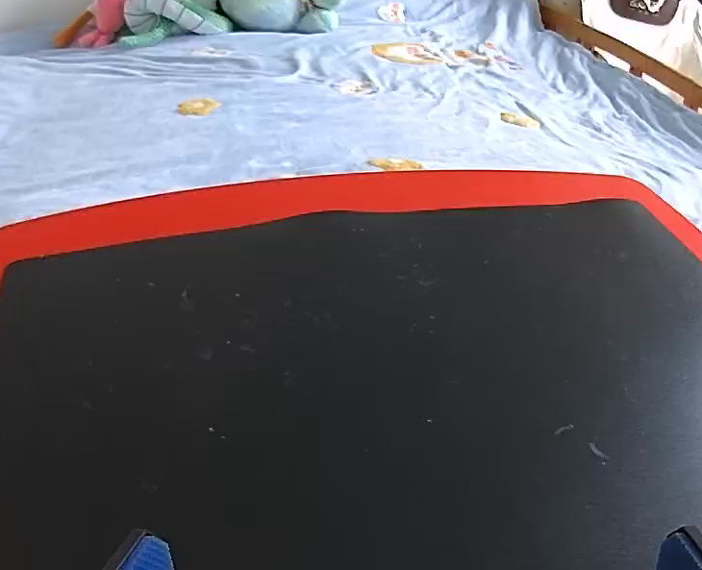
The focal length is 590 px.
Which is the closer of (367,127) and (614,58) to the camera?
(367,127)

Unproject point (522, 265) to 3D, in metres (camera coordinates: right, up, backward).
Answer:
(0.141, 0.018, -0.477)

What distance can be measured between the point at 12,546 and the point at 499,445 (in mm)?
282

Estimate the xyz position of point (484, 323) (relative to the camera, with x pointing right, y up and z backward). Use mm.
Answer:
(95, -27, -414)

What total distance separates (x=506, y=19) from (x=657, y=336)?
4.307ft

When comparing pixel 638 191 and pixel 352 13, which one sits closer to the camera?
pixel 638 191

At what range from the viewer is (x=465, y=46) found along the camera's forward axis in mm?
1315

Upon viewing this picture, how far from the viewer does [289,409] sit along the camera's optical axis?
342mm

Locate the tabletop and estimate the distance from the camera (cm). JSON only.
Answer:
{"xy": [409, 397], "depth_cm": 35.5}

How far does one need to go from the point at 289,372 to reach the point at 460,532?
0.15m

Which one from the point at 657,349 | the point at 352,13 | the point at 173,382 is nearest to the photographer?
the point at 173,382

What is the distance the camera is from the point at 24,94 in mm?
963

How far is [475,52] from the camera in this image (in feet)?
4.21

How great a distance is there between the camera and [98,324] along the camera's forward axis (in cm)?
39.2

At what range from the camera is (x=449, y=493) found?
300 millimetres

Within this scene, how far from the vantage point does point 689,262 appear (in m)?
0.51

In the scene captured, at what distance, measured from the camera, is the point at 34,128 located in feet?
2.77

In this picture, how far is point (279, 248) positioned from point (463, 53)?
0.99m
